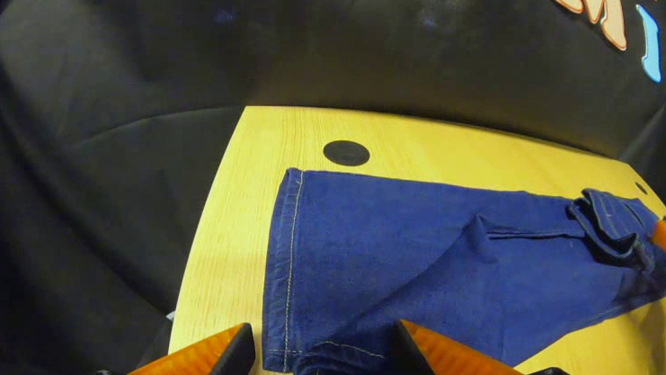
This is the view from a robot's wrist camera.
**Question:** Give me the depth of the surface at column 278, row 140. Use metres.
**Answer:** 0.35 metres

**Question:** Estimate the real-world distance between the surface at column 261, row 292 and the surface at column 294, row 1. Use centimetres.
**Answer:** 36 centimetres

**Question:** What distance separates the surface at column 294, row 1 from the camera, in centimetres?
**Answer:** 29 centimetres

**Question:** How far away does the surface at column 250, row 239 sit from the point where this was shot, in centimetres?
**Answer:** 22 centimetres

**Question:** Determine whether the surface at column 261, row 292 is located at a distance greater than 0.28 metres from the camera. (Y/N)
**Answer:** N

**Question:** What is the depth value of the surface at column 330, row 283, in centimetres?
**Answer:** 19 centimetres

